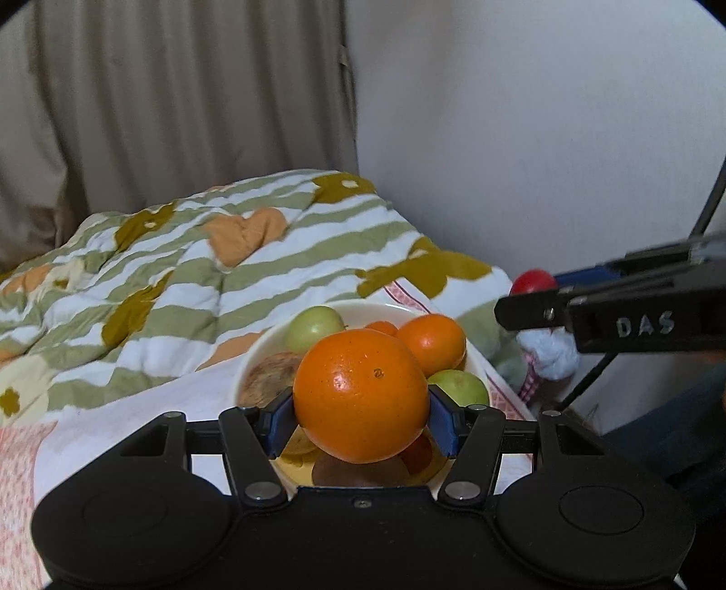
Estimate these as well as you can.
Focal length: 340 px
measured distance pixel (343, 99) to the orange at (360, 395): 1277 millimeters
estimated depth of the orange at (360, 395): 119 millimeters
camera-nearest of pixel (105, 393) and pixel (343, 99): pixel (105, 393)
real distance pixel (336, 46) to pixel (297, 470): 1306 millimeters
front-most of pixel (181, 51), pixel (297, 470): pixel (297, 470)
